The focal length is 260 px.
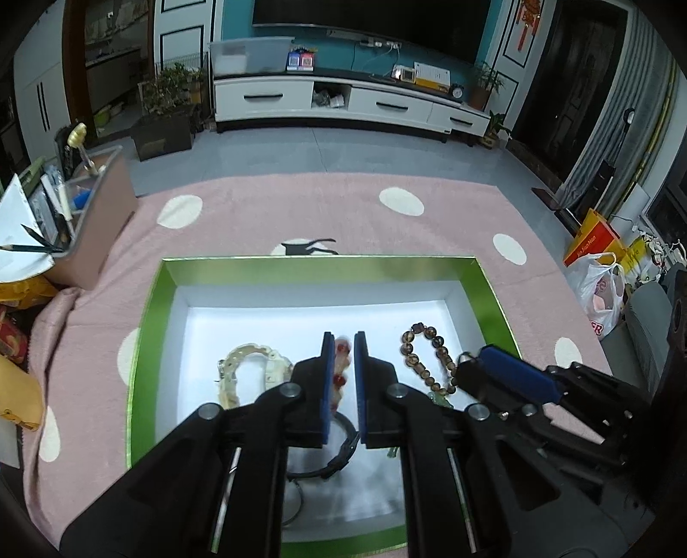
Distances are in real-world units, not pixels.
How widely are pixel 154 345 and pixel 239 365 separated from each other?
76 mm

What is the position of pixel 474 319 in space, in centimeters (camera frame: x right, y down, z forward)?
(12.3, 4.4, 22.3)

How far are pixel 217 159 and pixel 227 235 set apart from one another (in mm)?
1173

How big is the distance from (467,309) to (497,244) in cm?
19.6

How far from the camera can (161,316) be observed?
16.5 centimetres

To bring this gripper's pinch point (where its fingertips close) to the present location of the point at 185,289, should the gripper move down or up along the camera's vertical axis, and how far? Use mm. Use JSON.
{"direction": "up", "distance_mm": 20}

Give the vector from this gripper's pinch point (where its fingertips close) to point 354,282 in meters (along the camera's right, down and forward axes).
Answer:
(0.010, -0.026, 0.093)

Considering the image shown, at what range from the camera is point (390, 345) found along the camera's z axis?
0.236m

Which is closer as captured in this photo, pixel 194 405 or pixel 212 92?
pixel 194 405

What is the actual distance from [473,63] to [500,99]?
51.7 centimetres

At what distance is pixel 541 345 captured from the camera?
25.8 cm

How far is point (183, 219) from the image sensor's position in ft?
0.969

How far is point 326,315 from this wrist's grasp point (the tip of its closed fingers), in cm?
11.6

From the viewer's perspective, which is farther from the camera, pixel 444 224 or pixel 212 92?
pixel 212 92

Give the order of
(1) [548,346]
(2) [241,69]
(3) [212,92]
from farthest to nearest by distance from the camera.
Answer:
(3) [212,92], (2) [241,69], (1) [548,346]

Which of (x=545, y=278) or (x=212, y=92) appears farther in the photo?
(x=212, y=92)

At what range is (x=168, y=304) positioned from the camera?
177mm

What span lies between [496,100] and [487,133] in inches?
14.83

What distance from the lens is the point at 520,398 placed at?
0.304 feet

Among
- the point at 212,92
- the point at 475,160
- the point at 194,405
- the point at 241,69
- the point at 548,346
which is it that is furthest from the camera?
the point at 475,160

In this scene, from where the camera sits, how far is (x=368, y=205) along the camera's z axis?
0.364 metres

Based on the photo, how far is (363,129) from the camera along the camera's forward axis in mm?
1630

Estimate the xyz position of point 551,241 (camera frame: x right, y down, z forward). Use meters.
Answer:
(1.270, -0.191, 1.235)

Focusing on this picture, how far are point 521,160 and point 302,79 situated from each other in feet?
7.240

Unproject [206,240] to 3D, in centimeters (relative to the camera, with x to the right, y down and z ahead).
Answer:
(-16.2, -3.8, 28.1)

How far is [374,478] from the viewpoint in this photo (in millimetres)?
158

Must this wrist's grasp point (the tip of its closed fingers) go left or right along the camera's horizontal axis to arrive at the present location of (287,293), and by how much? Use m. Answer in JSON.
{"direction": "left", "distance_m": 0.048}
